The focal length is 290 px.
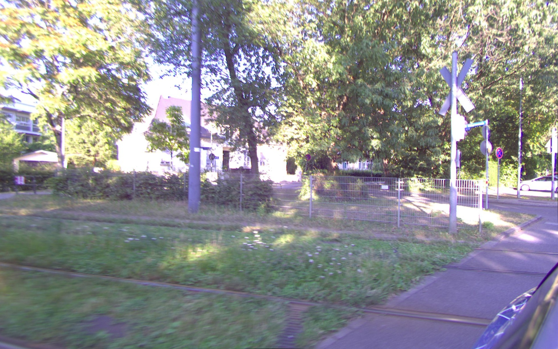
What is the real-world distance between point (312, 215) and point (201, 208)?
360 centimetres

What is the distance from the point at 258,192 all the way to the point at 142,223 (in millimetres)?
3712

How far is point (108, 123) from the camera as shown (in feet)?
68.3

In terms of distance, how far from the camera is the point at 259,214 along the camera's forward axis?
8795 millimetres

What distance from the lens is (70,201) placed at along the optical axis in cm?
1129

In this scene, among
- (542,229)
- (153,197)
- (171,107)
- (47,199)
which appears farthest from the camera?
(171,107)

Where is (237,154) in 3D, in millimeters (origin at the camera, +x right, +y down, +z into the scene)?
(-1951, -808, 14856)

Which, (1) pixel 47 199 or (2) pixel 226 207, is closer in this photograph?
(2) pixel 226 207

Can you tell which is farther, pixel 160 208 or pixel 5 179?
pixel 5 179

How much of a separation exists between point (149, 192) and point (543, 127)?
96.7 feet

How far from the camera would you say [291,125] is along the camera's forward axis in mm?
11139

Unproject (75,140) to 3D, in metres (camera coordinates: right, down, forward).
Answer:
(-26.36, -3.94, 37.97)

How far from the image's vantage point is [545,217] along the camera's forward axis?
394 inches

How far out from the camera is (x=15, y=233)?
582cm

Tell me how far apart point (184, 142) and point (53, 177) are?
31.2 ft

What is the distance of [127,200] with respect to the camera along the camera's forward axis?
12037 mm

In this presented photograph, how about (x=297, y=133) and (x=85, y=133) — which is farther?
(x=85, y=133)

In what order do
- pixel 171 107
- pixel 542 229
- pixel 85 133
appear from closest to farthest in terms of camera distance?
pixel 542 229 → pixel 171 107 → pixel 85 133

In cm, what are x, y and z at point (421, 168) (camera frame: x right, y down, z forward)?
(1154, -21, 2274)

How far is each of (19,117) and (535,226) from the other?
75.4 metres

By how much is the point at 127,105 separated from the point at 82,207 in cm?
988

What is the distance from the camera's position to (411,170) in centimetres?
2132

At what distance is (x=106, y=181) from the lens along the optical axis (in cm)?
1280
